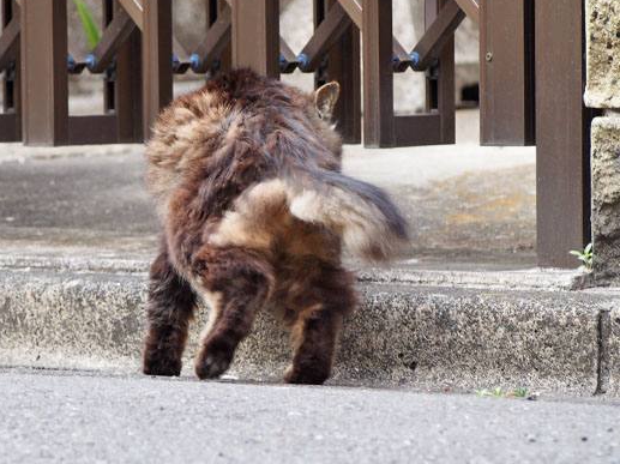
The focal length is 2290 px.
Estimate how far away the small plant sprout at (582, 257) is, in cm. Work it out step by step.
Endpoints: (590, 242), (590, 271)
Actual span: about 9.5 cm
Span in the image = 271 - 242 = 29 px
Distance from the camera = focal length * actual span / span in the image = 2290 * 9.5 / 29 = 750.2 cm
